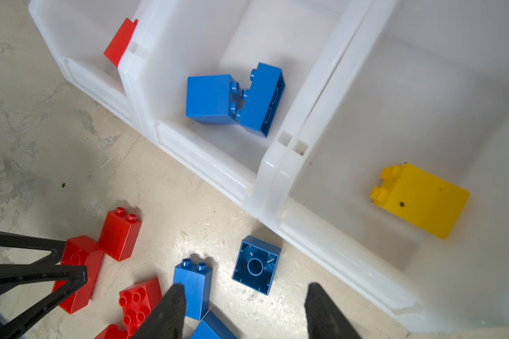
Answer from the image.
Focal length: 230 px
(1) How far am I from the containers at [205, 162], measured at the fingertips? Use inches.
Solution: 4.2
